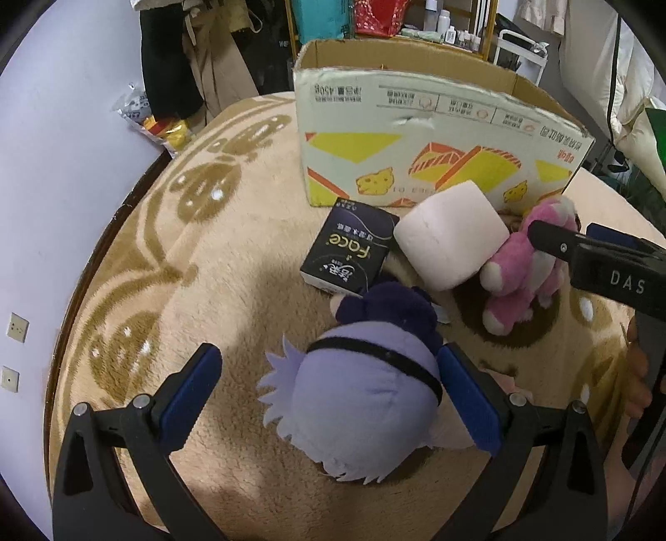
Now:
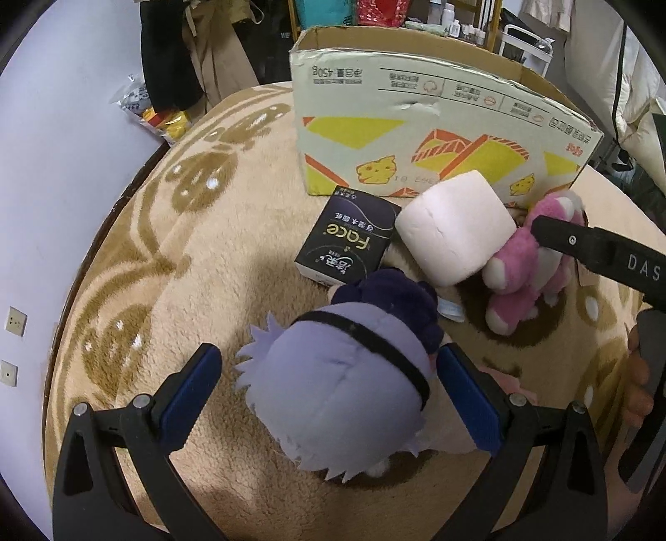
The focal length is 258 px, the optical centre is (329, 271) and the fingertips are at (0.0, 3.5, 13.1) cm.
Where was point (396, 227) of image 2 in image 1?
[394, 236]
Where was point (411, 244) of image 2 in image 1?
[408, 252]
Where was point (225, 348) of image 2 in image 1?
[233, 351]
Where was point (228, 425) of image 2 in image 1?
[236, 426]
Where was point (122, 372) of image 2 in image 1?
[131, 377]
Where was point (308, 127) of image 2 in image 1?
[310, 142]
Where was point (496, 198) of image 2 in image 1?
[489, 207]
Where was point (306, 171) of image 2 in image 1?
[308, 183]
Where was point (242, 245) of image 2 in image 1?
[247, 254]
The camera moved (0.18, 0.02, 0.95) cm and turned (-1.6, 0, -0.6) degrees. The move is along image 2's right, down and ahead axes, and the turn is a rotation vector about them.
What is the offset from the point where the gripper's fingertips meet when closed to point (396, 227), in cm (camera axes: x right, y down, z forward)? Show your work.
In image 1: (394, 236)
Lens distortion: small
Without the rotation = (394, 236) rotated by (1.6, 0, 0.6) degrees = (395, 229)
Disparity in y = 229 - 227 = 2 px, too small to triangulate
Depth: about 14.5 cm
Right of the camera: about 3.9 cm
Down from the camera: about -2.6 cm
From the fingertips = (right, down, depth) - fingertips = (3.9, -2.6, 14.5) - (0.0, 3.5, 13.1) = (3.9, -6.1, 1.4) cm
If I closed now, would that point be between the fingertips? no
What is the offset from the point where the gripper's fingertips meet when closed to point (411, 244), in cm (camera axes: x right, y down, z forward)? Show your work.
In image 1: (408, 252)
Lens distortion: small
Without the rotation = (408, 252) rotated by (1.6, 0, 0.6) degrees = (408, 246)
Disparity in x = 408 - 411 = -3 px, too small to triangulate
Depth: about 13.9 cm
Right of the camera: about 4.6 cm
Down from the camera: about -1.5 cm
From the fingertips = (right, down, depth) - fingertips = (4.6, -1.5, 13.9) - (0.0, 3.5, 13.1) = (4.6, -5.0, 0.8) cm
If I closed now, would that point be between the fingertips? no
